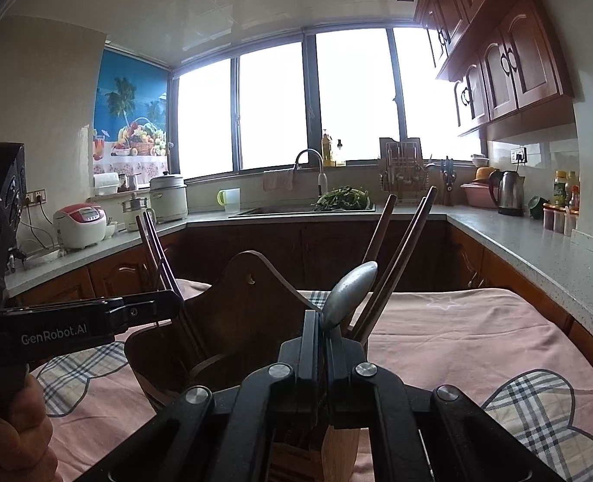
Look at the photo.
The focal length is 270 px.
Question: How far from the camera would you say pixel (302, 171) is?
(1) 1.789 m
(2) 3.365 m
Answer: 1

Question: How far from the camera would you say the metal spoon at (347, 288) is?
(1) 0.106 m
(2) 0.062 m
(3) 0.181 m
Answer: 1

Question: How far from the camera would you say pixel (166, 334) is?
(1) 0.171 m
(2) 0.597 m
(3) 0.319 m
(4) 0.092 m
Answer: 1

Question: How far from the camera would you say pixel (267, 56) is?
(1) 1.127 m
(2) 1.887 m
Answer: 2

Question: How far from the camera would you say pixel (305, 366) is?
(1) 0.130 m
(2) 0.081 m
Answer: 2

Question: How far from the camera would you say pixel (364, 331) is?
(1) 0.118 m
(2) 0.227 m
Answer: 1

